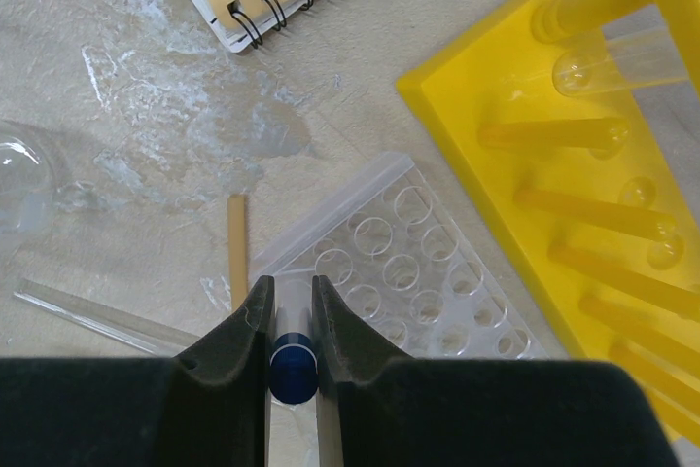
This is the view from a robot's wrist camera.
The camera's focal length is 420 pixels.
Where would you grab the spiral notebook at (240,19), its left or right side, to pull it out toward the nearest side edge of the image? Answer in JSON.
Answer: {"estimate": "left"}
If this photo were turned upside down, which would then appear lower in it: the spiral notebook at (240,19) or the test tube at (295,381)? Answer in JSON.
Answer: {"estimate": "the spiral notebook"}
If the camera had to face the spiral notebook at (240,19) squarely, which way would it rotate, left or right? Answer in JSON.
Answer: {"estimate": "left"}
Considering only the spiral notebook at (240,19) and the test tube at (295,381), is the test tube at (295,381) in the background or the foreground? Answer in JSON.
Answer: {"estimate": "the foreground"}
